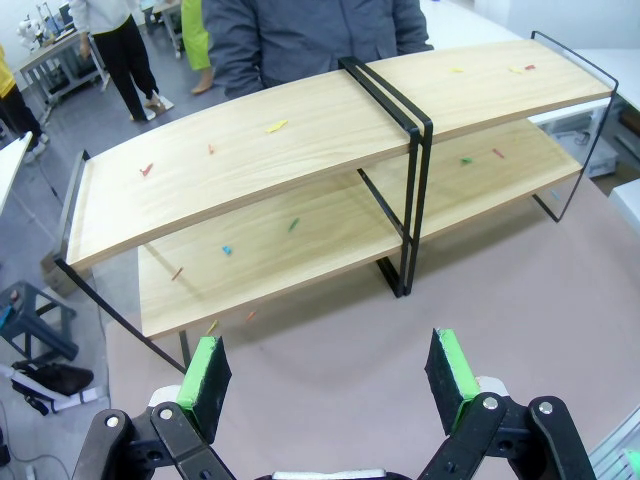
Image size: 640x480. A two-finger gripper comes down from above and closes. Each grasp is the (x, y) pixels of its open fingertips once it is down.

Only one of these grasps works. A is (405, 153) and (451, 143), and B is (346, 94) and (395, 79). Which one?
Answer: B

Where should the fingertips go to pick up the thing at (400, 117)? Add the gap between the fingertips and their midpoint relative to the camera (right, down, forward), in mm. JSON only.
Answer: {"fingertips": [[358, 102], [406, 92]], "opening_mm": 65, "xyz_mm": [76, -180, 413]}

